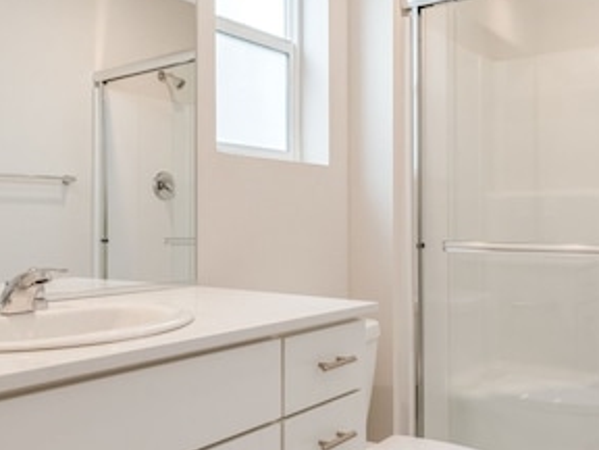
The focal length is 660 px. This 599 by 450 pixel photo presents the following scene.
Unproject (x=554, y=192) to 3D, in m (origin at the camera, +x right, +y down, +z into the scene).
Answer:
(0.83, -0.10, 2.18)

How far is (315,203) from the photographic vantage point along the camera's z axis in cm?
220

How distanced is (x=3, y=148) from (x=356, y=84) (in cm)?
132

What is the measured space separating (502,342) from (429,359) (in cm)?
25

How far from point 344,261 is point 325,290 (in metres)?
0.16

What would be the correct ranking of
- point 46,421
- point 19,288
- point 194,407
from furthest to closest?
point 19,288 → point 194,407 → point 46,421

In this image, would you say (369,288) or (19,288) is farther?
(369,288)

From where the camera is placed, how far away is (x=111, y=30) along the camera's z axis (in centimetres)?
159

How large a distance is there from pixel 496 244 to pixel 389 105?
59 centimetres

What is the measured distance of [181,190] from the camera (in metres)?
1.77

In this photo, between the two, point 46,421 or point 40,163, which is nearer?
point 46,421

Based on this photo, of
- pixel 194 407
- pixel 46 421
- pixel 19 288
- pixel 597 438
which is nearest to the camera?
pixel 46 421

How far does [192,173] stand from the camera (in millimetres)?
1797

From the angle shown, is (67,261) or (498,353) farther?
(498,353)

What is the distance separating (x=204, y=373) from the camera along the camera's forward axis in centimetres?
103

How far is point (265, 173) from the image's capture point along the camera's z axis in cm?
201

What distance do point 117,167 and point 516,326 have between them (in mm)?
1431

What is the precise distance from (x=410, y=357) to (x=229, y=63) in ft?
3.79

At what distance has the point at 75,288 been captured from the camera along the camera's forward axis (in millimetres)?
1499

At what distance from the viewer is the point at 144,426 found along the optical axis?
3.04ft

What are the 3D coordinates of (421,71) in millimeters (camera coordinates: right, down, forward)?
(417, -524, 2316)

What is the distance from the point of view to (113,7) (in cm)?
160

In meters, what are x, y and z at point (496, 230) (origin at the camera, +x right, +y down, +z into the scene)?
(0.66, 0.02, 2.26)
